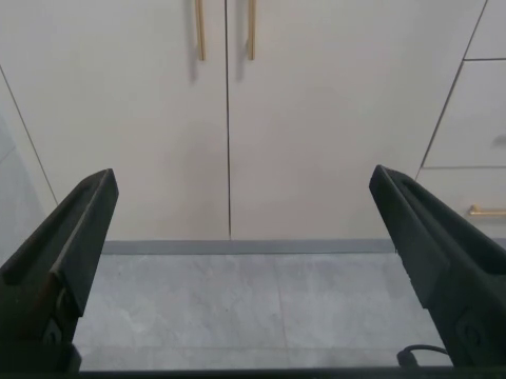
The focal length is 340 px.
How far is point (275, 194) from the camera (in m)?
0.741
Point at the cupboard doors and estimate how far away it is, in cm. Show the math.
Pixel: (327, 105)
Edge pixels: (230, 119), (436, 119)
Size in pixels = 436 - 230 = 206 px
Physical size ~ 37.7 cm
Depth = focal length * physical size / size in pixels = 340 * 37.7 / 206 = 62.2 cm
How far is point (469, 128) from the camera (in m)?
0.628
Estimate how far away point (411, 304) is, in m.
0.799
